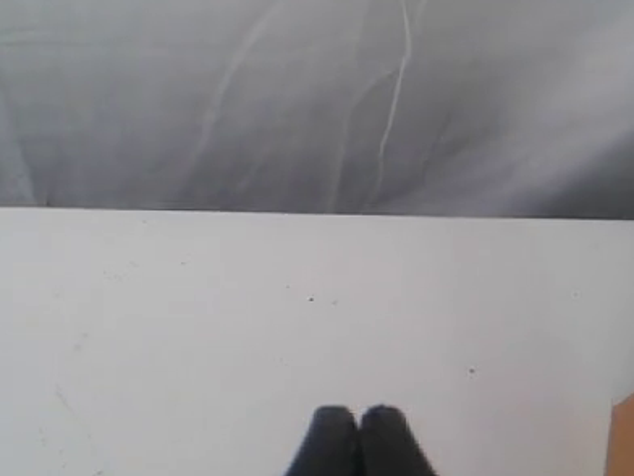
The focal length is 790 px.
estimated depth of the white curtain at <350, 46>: 61.3 centimeters
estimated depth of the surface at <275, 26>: 59.9 centimeters
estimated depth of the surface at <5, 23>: 59.0 centimeters
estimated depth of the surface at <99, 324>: 57.2 centimeters
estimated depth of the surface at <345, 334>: 59.4 centimeters
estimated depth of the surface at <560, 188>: 74.4 centimeters
